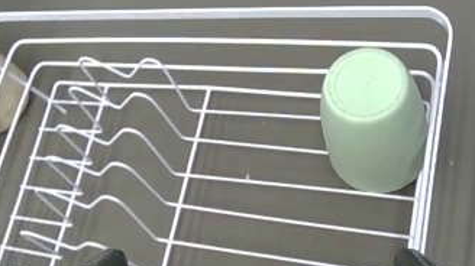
Question: Pushing it toward the image centre, which direction does the mint-green cup go: right or left?
Answer: Left.

Question: Turning the picture 90 degrees anticlockwise into portrait, which half would hold the mint-green cup, the top or bottom?
Answer: Top.

